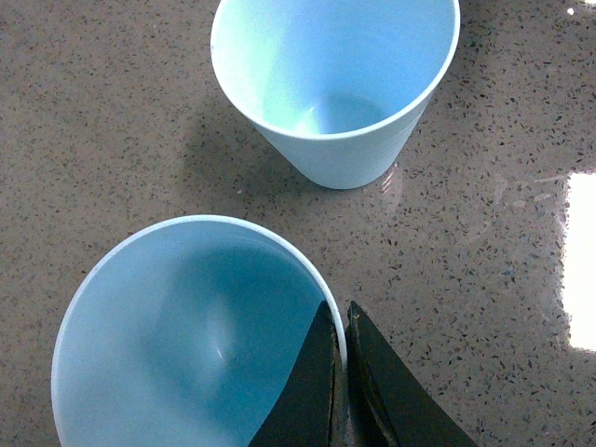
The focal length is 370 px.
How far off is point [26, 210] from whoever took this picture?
22.3 cm
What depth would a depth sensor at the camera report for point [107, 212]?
21.2 cm
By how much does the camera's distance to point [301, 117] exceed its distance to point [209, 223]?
9.9 cm
